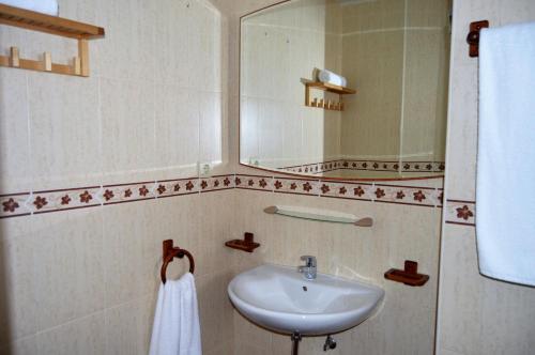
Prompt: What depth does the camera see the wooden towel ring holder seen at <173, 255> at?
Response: The depth is 215.2 cm.

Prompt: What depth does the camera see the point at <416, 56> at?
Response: The depth is 203.7 cm.

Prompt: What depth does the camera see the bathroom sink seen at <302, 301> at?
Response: The depth is 223.3 cm.

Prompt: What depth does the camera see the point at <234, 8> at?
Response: The depth is 245.7 cm.

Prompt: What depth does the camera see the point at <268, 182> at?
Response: The depth is 242.4 cm.

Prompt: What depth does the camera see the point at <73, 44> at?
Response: The depth is 186.7 cm.

